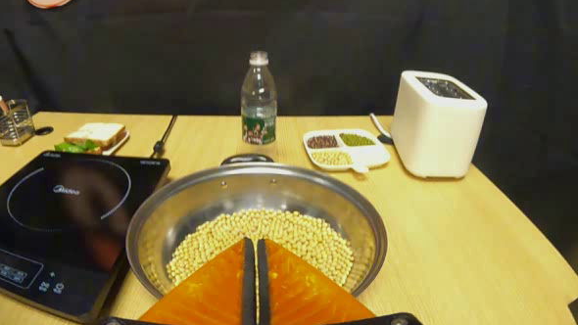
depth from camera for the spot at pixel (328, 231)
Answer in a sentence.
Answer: Its depth is about 36.8 centimeters.
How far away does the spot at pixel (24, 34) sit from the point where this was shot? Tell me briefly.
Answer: Approximately 55.7 centimeters.
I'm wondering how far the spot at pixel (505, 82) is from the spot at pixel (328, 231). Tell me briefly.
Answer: 75.5 centimeters or so.
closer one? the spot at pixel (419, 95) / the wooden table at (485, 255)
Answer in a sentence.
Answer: The nearer one is the wooden table at (485, 255).
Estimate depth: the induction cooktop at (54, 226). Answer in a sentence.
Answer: The camera is 28.8 centimeters from the induction cooktop at (54, 226).
